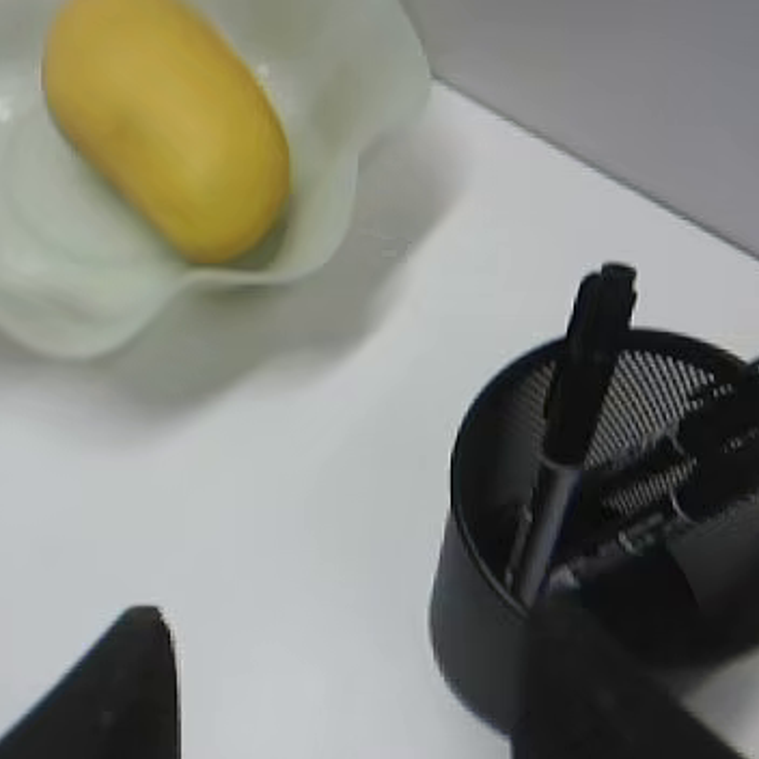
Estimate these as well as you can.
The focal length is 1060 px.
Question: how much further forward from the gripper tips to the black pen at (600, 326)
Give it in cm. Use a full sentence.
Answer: For the fingertips to be even with the black pen at (600, 326), the arm must advance 9.0 cm.

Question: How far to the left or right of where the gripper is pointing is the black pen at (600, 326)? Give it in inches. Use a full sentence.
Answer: Measured left/right from the fingertips, the black pen at (600, 326) sits 1.9 in to the right.

